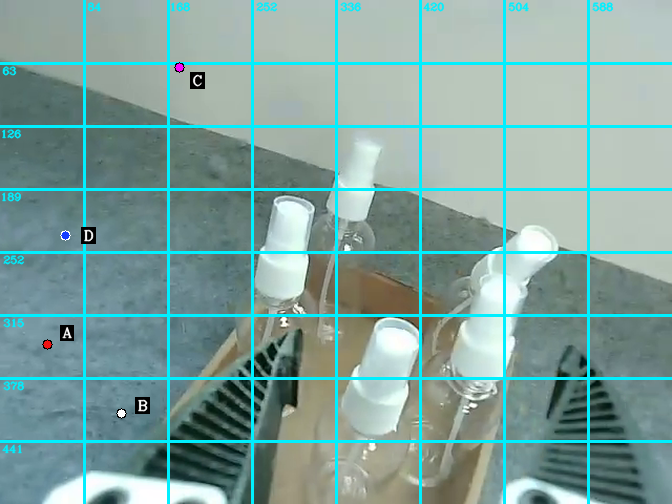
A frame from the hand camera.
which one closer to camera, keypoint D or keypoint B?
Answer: keypoint B
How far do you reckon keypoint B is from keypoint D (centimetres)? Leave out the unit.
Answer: 15.6
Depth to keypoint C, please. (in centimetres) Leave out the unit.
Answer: 44.2
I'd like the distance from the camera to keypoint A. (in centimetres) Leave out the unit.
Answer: 29.8
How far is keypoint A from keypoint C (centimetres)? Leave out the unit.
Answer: 27.3
